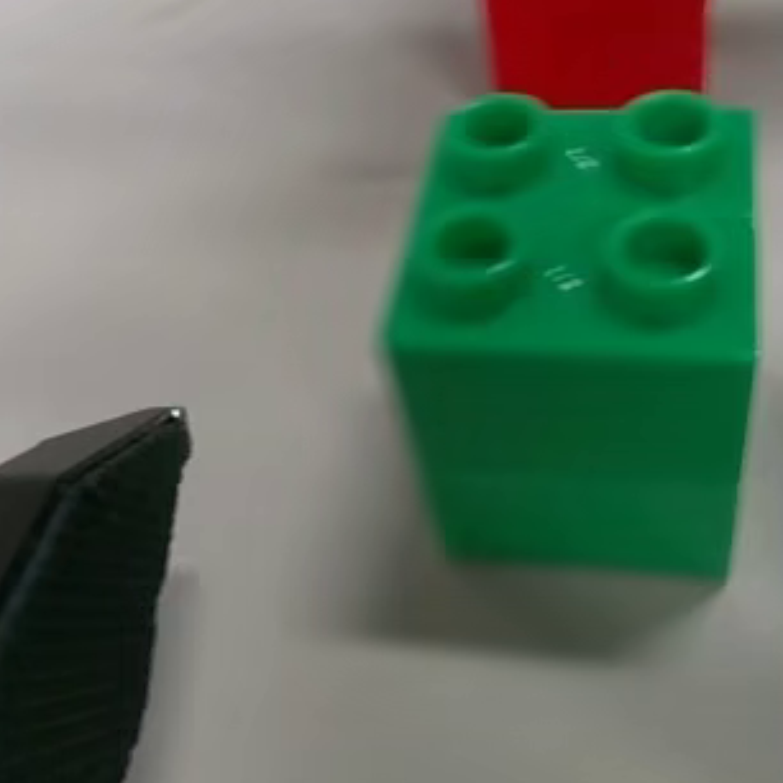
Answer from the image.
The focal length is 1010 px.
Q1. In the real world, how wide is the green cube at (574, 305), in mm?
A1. 31 millimeters

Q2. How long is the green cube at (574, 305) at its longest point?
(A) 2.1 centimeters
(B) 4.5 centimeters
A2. B

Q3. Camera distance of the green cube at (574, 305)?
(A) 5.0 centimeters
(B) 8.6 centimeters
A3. B

